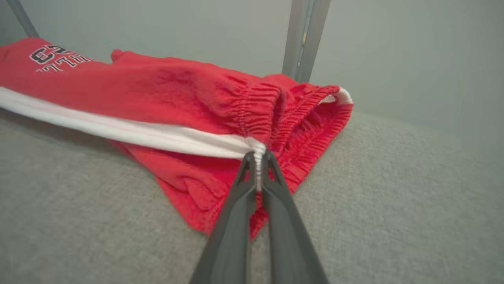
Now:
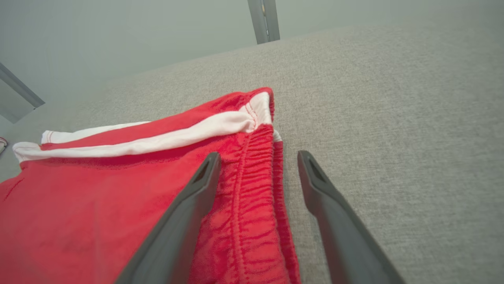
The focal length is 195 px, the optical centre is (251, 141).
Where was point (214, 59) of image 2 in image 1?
hidden
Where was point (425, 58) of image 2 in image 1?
out of view
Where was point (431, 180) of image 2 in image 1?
out of view
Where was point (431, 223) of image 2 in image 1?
out of view
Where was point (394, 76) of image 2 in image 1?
out of view
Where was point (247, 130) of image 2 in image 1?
moved
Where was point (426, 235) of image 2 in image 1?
out of view
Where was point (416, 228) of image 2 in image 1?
out of view
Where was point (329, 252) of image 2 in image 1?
on the gripper
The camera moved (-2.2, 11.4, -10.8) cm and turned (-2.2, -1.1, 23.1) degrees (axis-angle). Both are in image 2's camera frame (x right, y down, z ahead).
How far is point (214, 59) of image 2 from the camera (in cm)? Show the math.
Same point in image 1: hidden, so can't triangulate
Estimated depth ≈ 32.4 cm
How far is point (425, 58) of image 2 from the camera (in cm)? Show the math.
Same point in image 1: out of view, so can't triangulate
Estimated depth ≈ 19.1 cm
